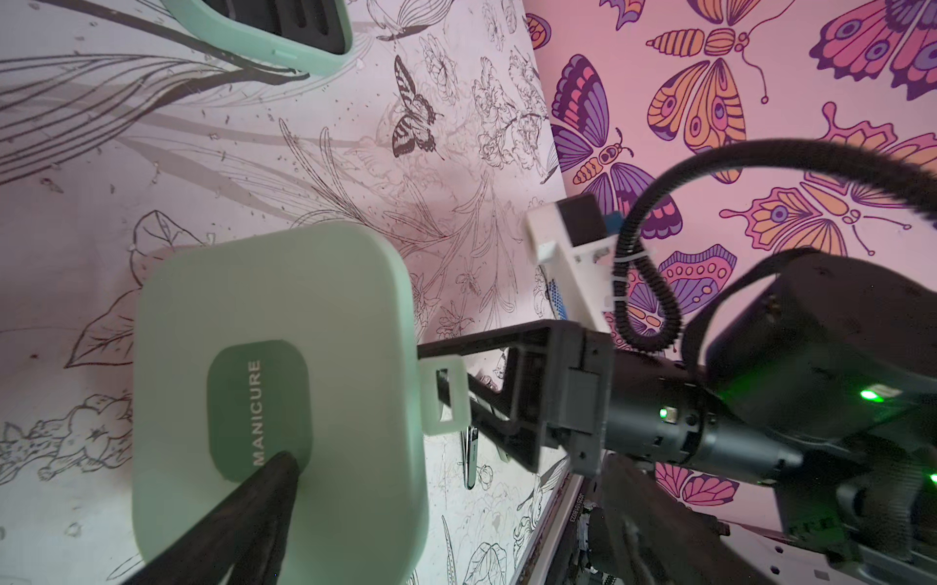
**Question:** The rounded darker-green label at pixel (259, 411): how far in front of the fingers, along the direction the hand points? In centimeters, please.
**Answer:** roughly 1.2 centimeters

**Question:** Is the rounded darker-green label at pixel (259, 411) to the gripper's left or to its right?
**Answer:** left

